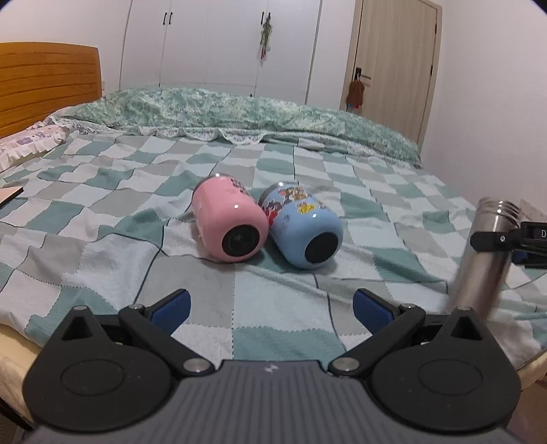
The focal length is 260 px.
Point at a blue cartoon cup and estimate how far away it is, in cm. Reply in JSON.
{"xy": [303, 232], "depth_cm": 29.0}
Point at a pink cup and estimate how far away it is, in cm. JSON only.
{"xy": [229, 222], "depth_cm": 28.3}
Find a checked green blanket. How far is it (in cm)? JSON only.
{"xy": [102, 204], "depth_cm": 39.2}
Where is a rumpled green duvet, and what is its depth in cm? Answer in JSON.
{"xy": [239, 113], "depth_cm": 100.4}
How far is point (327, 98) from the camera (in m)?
1.973
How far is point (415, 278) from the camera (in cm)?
31.6
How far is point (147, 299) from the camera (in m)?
0.224
